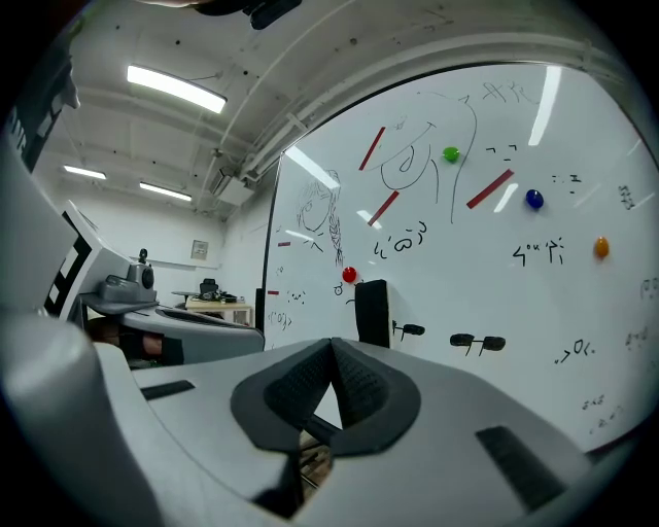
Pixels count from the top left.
line length the spot at pixel x=249, y=269 to the spot at pixel x=187, y=247 (meters): 2.77
the spot at pixel x=214, y=226 distance from viewpoint (meters): 4.27
the spot at pixel x=249, y=269/the spot at pixel x=314, y=156 farther from lens: spot at pixel x=249, y=269
the spot at pixel x=218, y=238 distance to camera (meters): 4.40
the spot at pixel x=310, y=242 vs the spot at pixel x=187, y=247 closest: spot at pixel x=310, y=242
